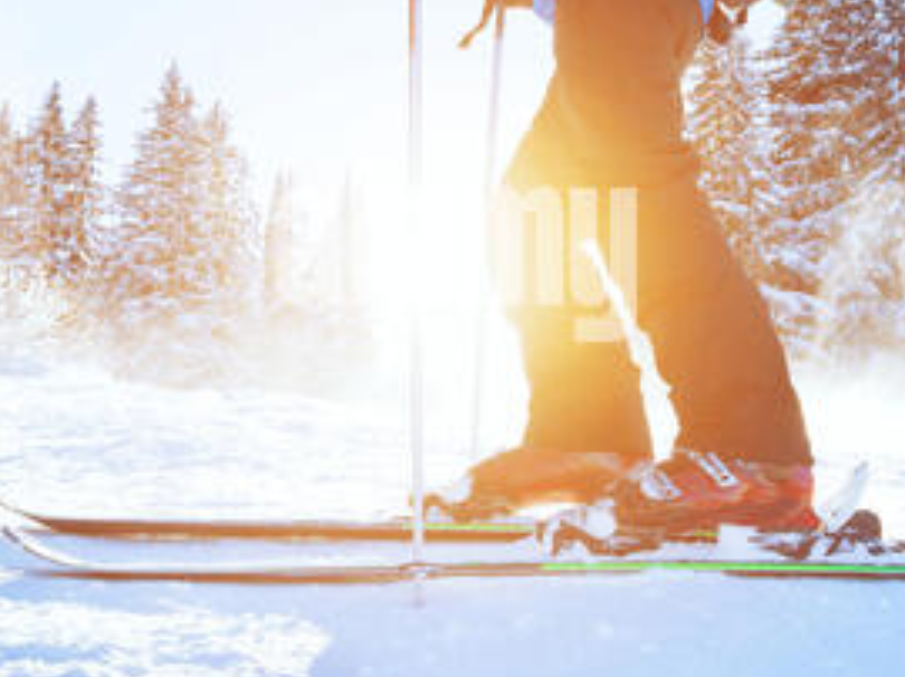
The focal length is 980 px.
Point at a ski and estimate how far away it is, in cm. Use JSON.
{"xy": [400, 531], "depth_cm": 147.6}
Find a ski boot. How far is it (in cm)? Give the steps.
Pixel: (688, 507)
Opposite edges: (544, 527), (812, 487)
Size in the image = √((812 − 544)² + (527 − 487)²) = 271 px
Actual size ≈ 36.5 cm
Depth = focal length × actual size ÷ size in the image = 980 × 36.5 ÷ 271 = 132.0 cm
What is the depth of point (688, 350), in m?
1.389
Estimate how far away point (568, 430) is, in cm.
162.3
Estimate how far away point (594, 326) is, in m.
1.591
